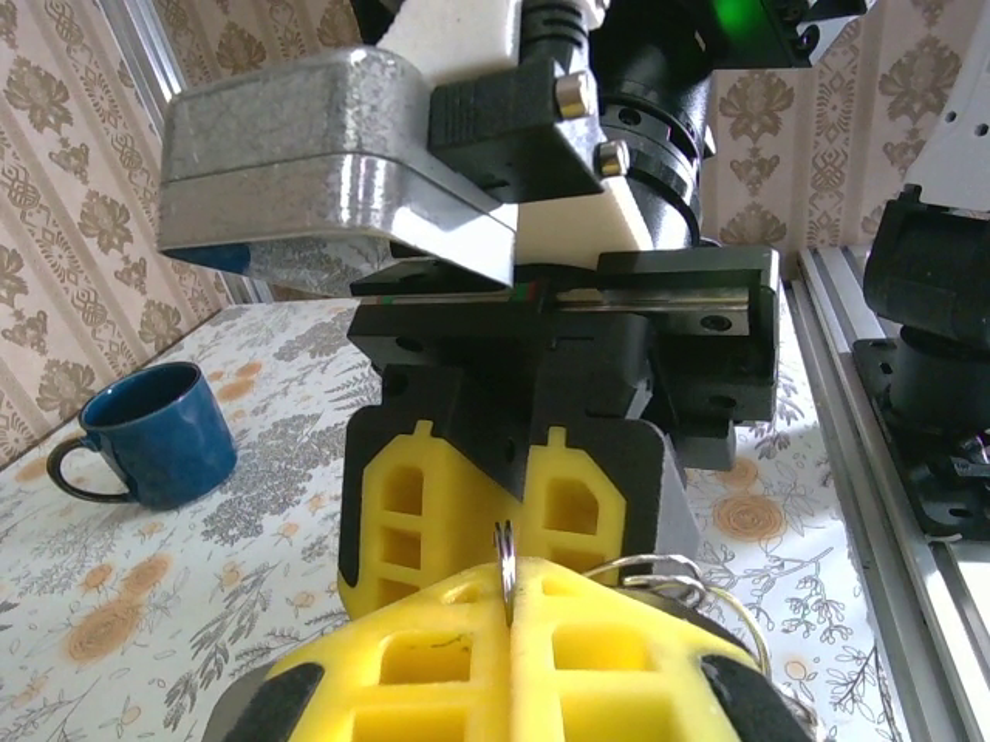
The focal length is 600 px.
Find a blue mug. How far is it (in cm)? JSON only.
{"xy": [157, 424], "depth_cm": 42.2}
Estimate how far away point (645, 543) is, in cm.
10.4
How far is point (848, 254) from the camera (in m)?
0.622
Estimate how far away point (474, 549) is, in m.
0.133
